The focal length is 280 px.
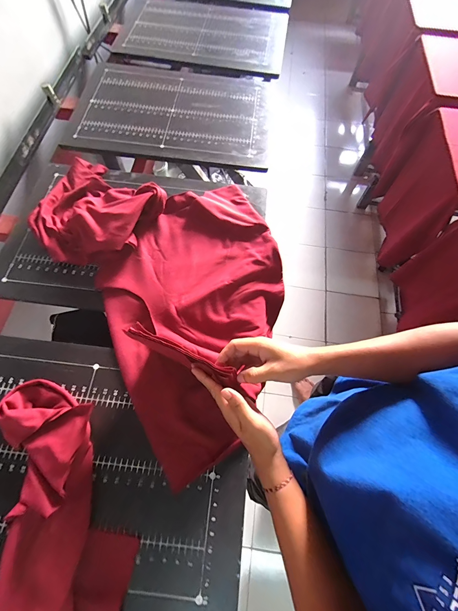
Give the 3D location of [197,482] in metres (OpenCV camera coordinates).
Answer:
(-0.054, 0.301, 0.476)

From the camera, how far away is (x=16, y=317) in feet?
2.203

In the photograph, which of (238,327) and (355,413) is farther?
(238,327)

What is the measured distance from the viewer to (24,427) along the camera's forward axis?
46.2cm

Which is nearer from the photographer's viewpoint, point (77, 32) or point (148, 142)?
point (148, 142)

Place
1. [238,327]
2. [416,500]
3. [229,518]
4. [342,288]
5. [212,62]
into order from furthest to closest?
[342,288], [212,62], [238,327], [229,518], [416,500]

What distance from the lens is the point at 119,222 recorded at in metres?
0.615

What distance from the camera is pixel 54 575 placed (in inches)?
16.37

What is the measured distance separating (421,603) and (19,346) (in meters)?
0.675

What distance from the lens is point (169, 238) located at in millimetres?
660

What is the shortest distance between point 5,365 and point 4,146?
692mm

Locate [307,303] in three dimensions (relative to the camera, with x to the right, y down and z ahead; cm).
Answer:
(46.6, -1.3, 166.2)

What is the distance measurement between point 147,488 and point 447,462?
1.445 feet

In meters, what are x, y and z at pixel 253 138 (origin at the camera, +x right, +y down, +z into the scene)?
(0.076, -0.507, 0.847)

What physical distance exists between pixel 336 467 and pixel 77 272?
0.619m

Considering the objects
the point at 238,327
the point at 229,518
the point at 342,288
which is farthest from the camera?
the point at 342,288

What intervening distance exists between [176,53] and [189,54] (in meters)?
0.054

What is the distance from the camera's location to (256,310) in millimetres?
602

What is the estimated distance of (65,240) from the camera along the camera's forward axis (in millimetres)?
633

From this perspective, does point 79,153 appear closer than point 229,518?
No

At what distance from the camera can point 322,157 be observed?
7.334 feet

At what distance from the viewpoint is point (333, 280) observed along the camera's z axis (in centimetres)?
171.4

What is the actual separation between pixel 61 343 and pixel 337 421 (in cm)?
53.4
